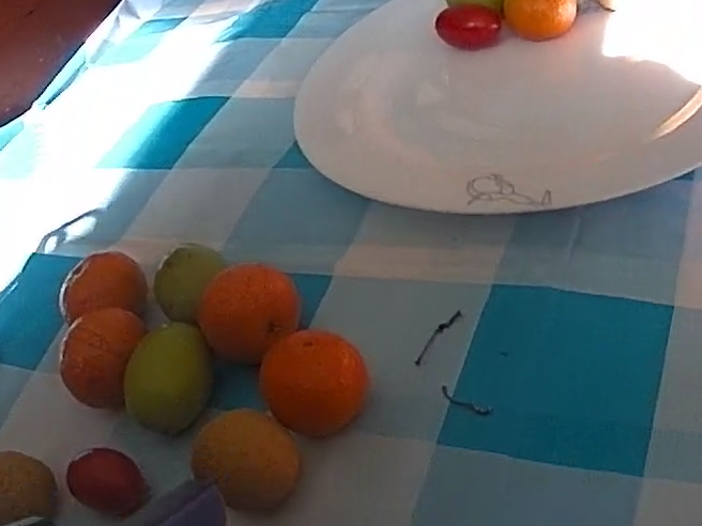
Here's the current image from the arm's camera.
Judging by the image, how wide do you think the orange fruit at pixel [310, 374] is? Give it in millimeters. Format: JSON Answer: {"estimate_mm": 29}
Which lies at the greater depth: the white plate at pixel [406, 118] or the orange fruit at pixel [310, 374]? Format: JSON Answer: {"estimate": "white plate"}
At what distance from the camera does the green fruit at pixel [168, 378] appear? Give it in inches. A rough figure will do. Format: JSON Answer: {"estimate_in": 9}
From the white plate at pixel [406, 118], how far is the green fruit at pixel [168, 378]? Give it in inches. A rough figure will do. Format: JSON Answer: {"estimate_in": 6}
